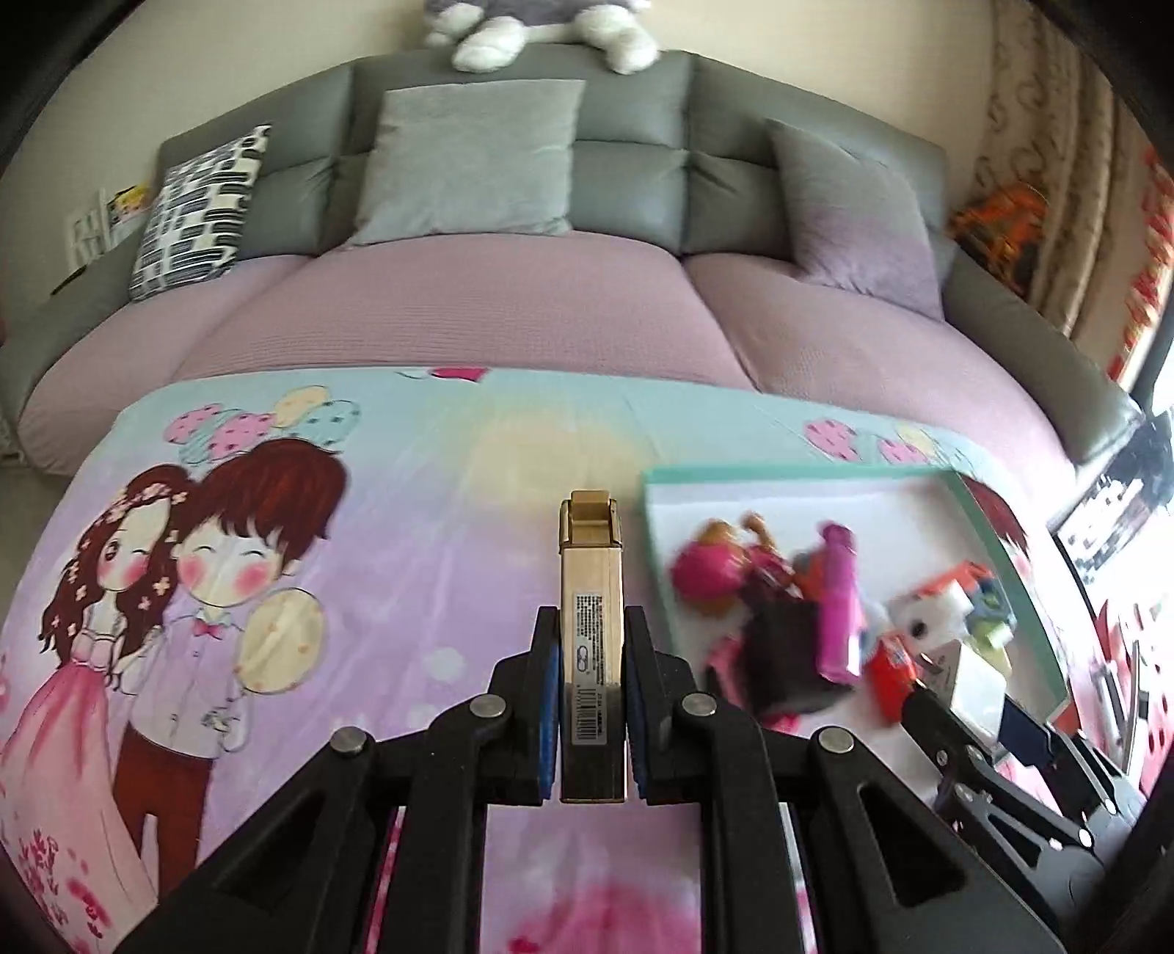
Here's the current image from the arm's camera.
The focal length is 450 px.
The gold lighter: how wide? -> The gold lighter has a width of 0.6 inches.
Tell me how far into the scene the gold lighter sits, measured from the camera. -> The estimated depth of the gold lighter from the camera is 3.7 inches.
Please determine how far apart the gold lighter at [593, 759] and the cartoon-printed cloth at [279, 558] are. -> Measured point to point, the gold lighter at [593, 759] and the cartoon-printed cloth at [279, 558] are 9.2 inches apart.
